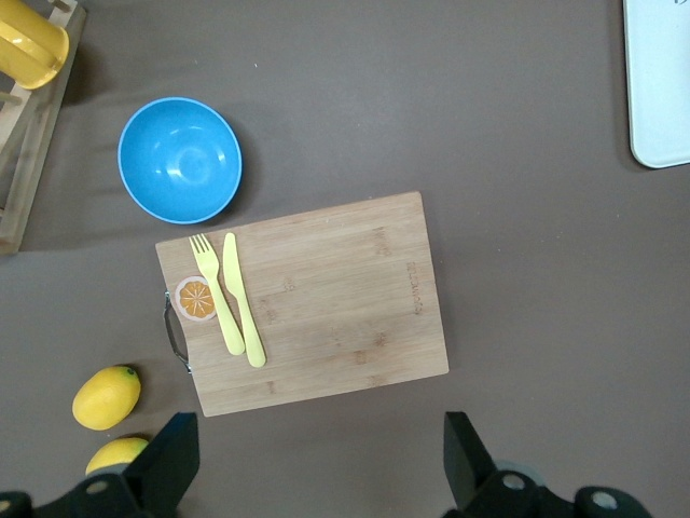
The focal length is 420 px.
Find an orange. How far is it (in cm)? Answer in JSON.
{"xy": [192, 294], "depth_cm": 51.7}
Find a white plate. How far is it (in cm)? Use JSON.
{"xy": [658, 24], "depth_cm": 47.9}
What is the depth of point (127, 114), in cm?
49.2
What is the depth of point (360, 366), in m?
0.538
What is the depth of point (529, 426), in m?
0.568
